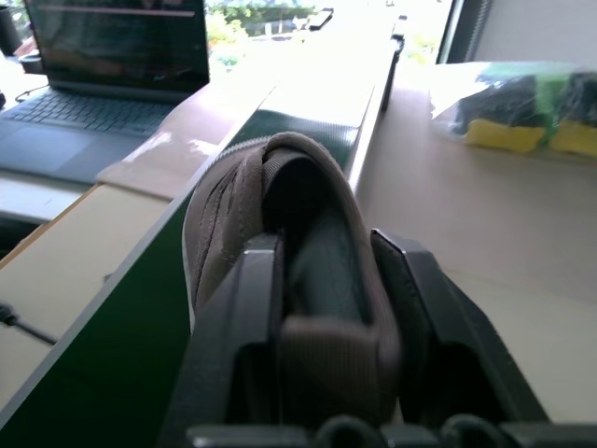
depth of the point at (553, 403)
About 18.5 centimeters.
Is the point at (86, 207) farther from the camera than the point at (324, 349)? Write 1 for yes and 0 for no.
1
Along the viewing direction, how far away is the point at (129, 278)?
About 15.1 centimeters.
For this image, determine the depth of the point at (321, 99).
About 27.1 centimeters.
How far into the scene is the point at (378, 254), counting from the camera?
About 8.7 centimeters.
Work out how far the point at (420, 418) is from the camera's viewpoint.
About 6.4 centimeters.
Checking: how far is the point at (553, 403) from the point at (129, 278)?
About 21.5 centimeters.
